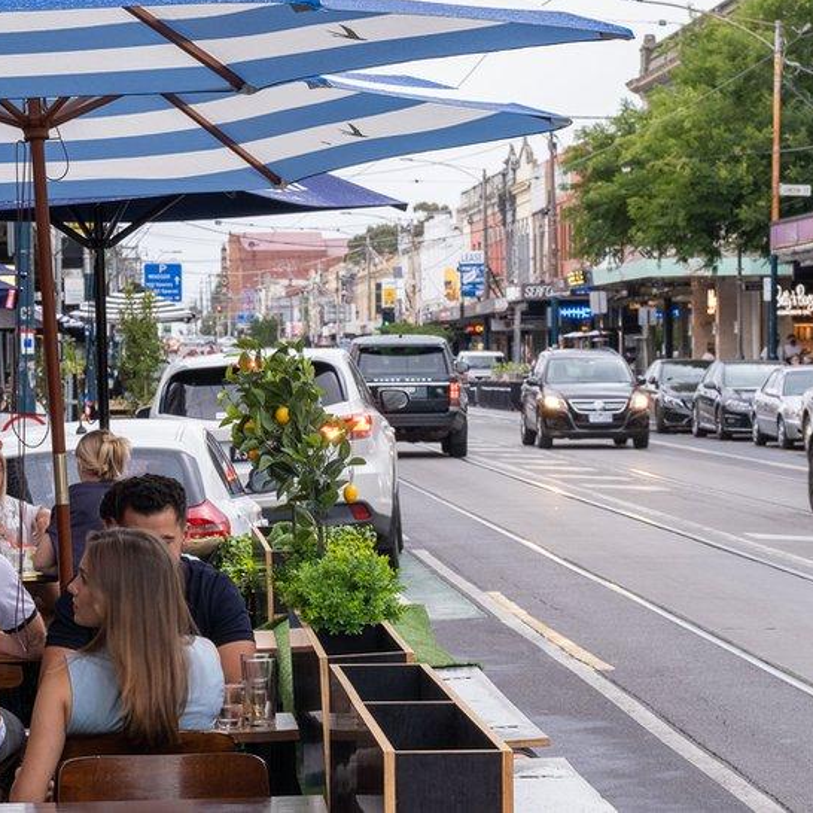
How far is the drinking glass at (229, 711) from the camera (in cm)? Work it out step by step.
Edges: (231, 683), (229, 732)
Actual size ≈ 14.2 cm
Size in the image = √((231 − 229)² + (732 − 683)²) = 49 px
Focal length ≈ 1940 px
Depth = focal length × actual size ÷ size in the image = 1940 × 14.2 ÷ 49 = 562.2 cm
